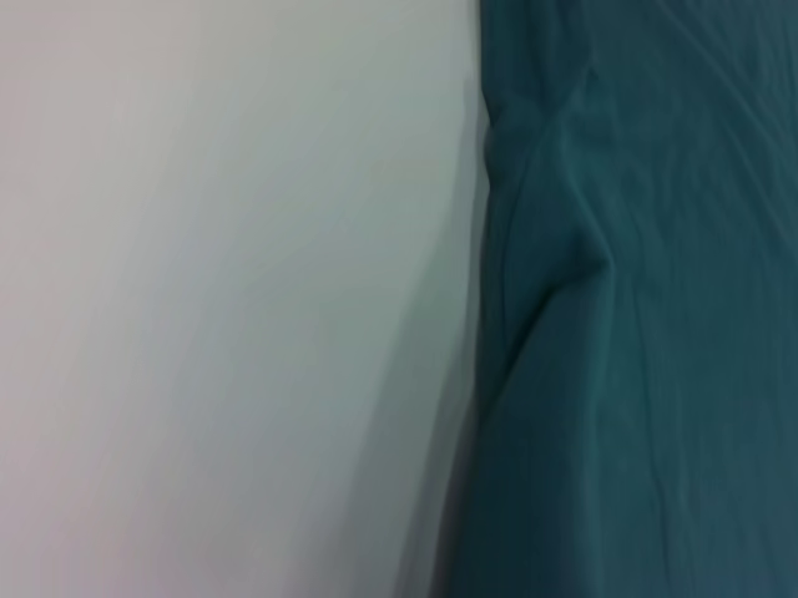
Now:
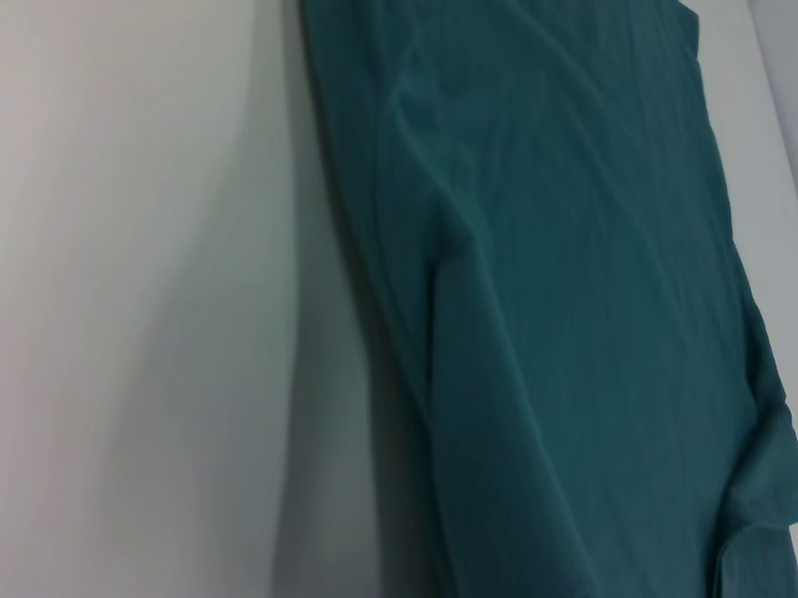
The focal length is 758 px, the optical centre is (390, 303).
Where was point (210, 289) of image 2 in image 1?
[408, 286]
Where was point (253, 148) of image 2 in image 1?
[449, 154]
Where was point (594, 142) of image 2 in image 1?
[759, 176]
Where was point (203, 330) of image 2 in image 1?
[402, 325]
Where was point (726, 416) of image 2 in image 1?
out of view
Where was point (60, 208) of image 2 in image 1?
[289, 196]
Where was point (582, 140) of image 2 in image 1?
[748, 172]
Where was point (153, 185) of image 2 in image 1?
[365, 181]
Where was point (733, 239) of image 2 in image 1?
out of view
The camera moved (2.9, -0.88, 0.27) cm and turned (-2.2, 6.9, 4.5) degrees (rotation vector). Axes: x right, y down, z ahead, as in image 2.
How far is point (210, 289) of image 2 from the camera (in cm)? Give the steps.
Match in image 1: (408, 286)
Lens distortion: small
Without the rotation = (408, 286) rotated by (2.2, -6.9, -4.5) degrees = (314, 259)
Parallax in x = 314 - 210 = 104 px
Pixels from centre = 314 - 390 = -76 px
Depth = (focal length × move right - pixels from centre × move ahead) / parallax = (758 × 2.9 - (-76) × 0.27) / 104 = (2198.2 - (-20.52)) / 104 = 2218.72 / 104 = 21.3 cm
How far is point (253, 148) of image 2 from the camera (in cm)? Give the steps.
Match in image 1: (449, 154)
Lens distortion: small
Without the rotation = (449, 154) rotated by (2.2, -6.9, -4.5) degrees = (345, 123)
Parallax in x = 345 - 253 = 92 px
Pixels from centre = 345 - 390 = -45 px
Depth = (focal length × move right - pixels from centre × move ahead) / parallax = (758 × 2.9 - (-45) × 0.27) / 92 = (2198.2 - (-12.15)) / 92 = 2210.35 / 92 = 24.0 cm
